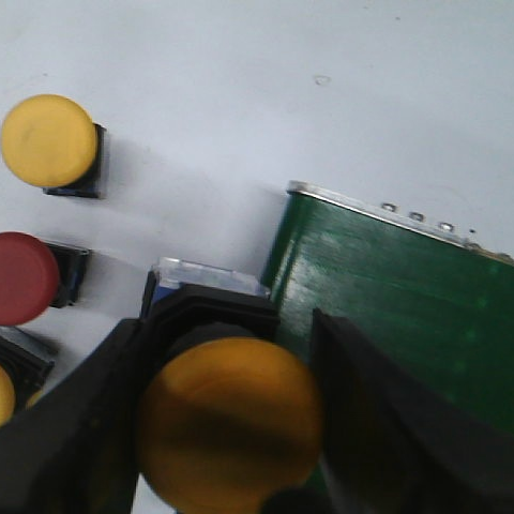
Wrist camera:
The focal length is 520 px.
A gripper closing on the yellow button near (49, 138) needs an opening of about 3.7 centimeters.
